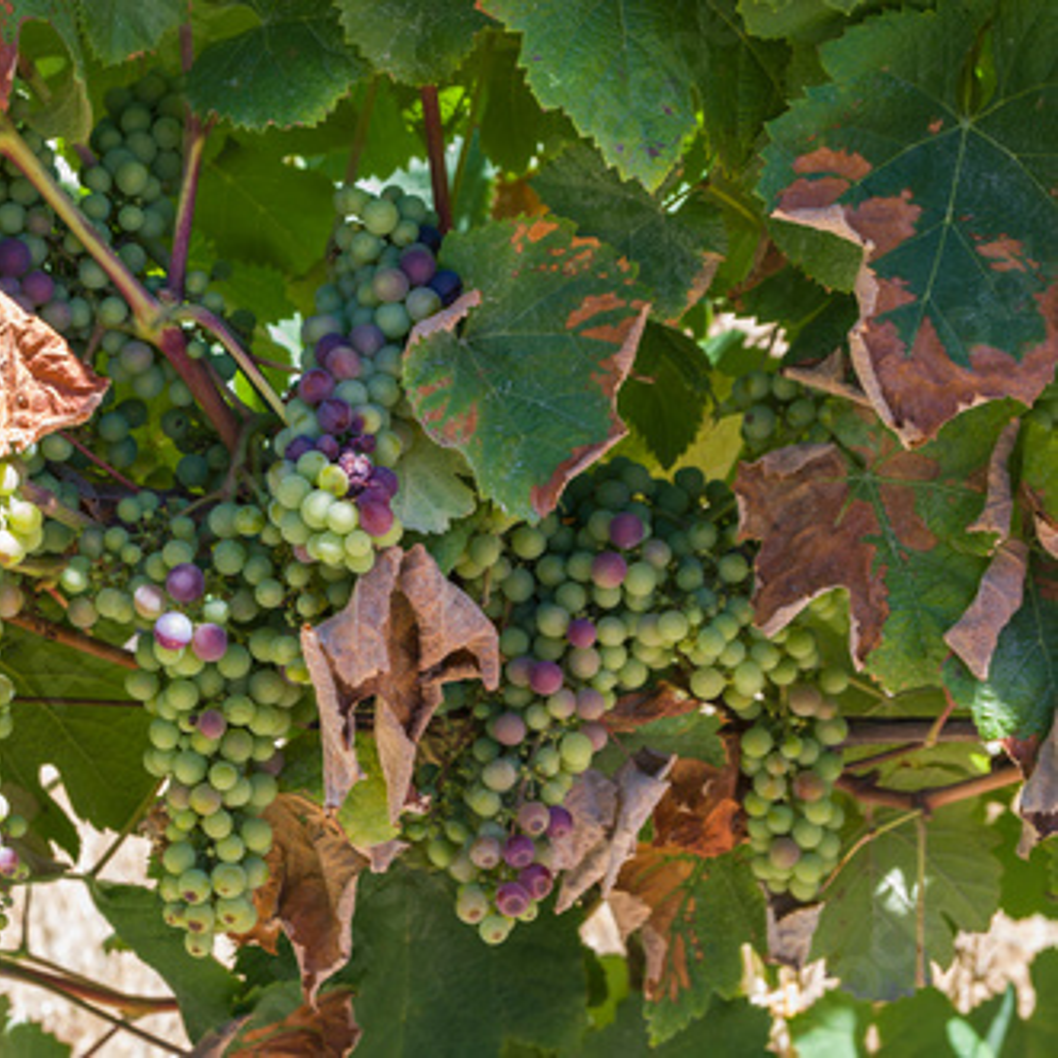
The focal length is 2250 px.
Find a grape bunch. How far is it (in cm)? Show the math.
Position in the image: (356, 381)
Endpoints: (321, 560), (394, 186)
Size in pixels = √((394 - 321)² + (560 - 186)²) = 381 px
Real size ≈ 14.1 cm
Depth = focal length × real size / size in pixels = 2250 × 14.1 / 381 = 83.3 cm
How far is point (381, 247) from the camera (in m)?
0.86
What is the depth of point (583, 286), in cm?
85.8
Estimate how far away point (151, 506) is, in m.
0.86
